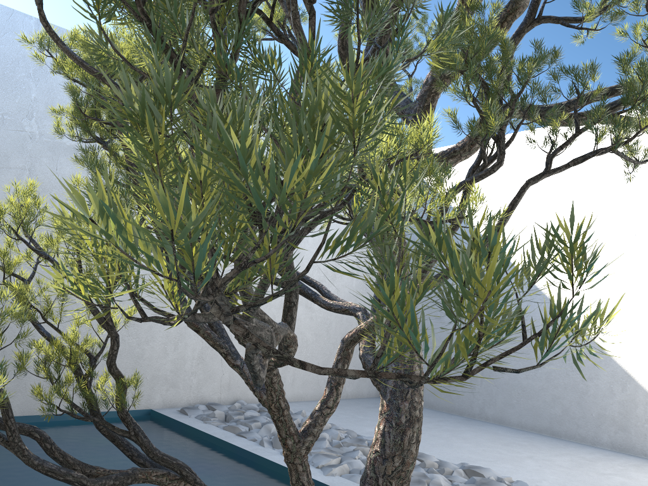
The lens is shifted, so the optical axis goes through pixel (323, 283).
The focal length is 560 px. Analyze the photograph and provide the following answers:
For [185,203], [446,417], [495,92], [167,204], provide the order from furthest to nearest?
1. [446,417]
2. [495,92]
3. [185,203]
4. [167,204]

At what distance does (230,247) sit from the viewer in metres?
0.34

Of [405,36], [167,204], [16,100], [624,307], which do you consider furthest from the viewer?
[624,307]

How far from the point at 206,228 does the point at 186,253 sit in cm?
2

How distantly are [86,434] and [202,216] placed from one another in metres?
3.96

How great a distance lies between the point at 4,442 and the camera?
1.23 meters

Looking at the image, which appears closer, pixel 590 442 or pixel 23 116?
pixel 23 116

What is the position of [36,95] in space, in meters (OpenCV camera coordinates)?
(-2.00, -1.31, 3.89)

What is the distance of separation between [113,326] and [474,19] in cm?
118

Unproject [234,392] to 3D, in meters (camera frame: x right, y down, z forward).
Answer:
(-0.80, 0.98, 5.01)

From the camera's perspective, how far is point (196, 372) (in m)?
4.75

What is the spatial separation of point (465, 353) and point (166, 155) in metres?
0.17

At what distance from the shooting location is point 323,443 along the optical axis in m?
3.69

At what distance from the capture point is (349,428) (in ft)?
14.5

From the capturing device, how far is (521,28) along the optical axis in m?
1.73

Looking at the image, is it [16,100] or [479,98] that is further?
[16,100]

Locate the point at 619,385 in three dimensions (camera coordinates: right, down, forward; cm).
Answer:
(234, 81, 443)

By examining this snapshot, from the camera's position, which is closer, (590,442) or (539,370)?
(590,442)

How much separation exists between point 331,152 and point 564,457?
4326mm

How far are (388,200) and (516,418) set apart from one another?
516cm

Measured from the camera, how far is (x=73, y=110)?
179cm

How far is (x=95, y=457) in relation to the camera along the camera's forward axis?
10.5ft

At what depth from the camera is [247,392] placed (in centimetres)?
510
